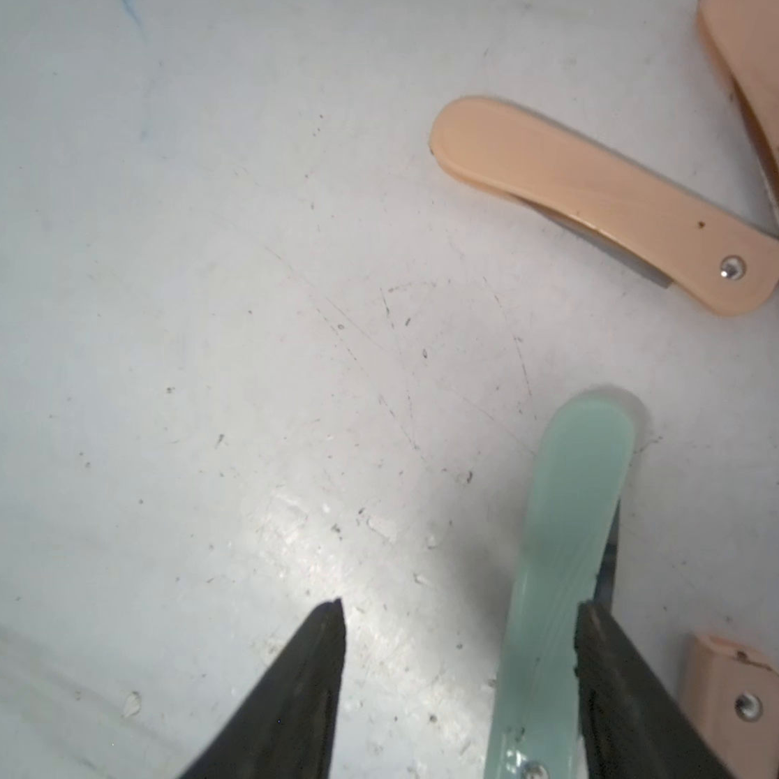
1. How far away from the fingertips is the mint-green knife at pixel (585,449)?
5.0 centimetres
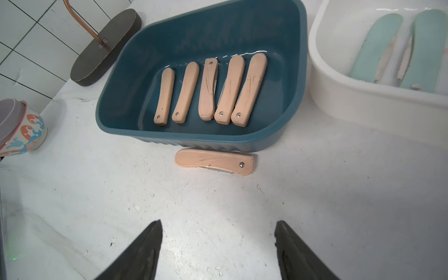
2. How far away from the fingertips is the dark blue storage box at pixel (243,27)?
21.6 centimetres
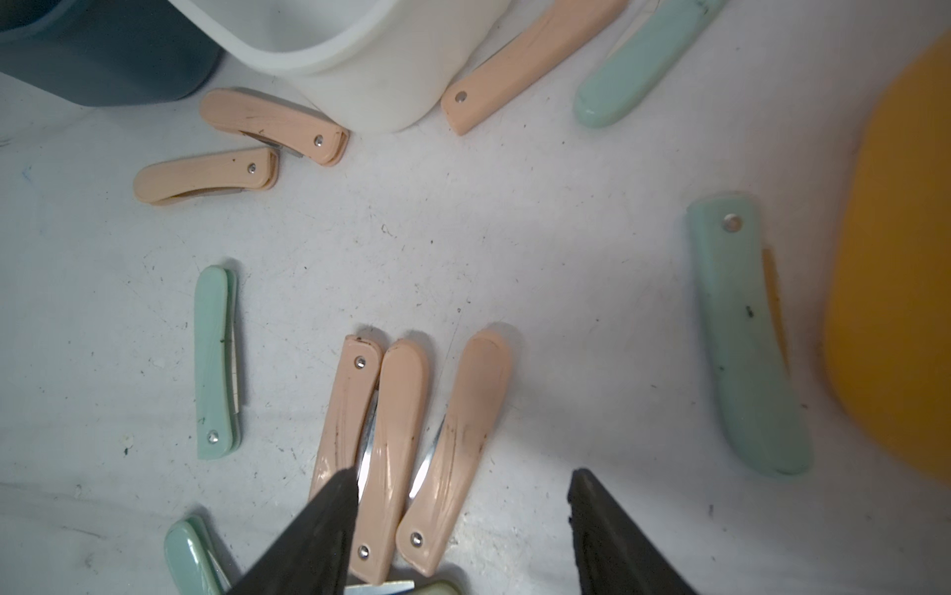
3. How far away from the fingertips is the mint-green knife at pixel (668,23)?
18.6 centimetres
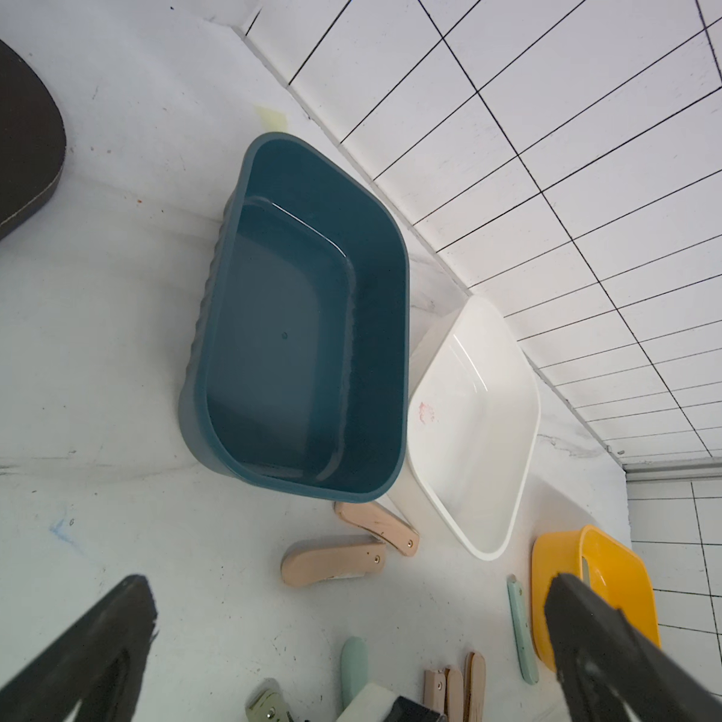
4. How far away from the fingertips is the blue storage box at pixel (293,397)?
23.6 centimetres
